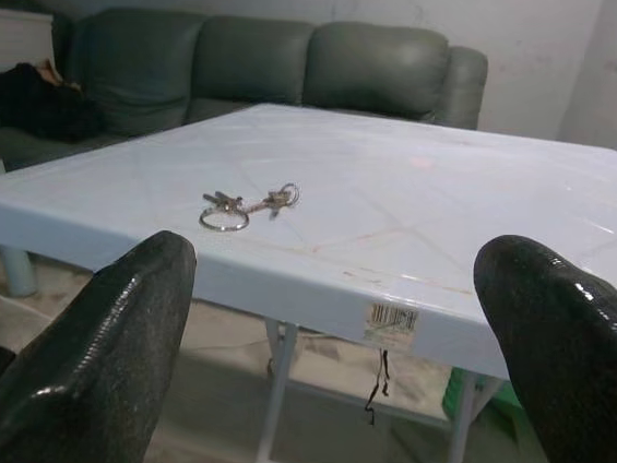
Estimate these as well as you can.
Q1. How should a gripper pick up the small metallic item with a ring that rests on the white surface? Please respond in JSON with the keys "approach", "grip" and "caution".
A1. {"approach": "Descend slowly from above with the fingers open on either side of the item.", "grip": "Close gently on the thicker metallic part or the ring.", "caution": "Avoid pressing hard against the surface, and lift slowly so that the loosely joined parts do not slip."}

Q2. what's the real distance the spot near (228, 204) to the point at (205, 284)
A rough figure will do.
A2. About 0.10 m.

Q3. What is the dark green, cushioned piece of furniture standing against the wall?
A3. It is a sofa.

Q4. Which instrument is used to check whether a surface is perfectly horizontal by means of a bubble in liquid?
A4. A spirit level.

Q5. What's the distance from my viewpoint to the point at (205, 284)? A rough figure will do.
A5. It's 0.33 m away.

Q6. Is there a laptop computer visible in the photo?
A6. No, there is no laptop computer visible in the photo.

Q7. Does the gap between the lens and the spot near (228, 204) exceed 0.16 m? (yes/no)
A7. yes

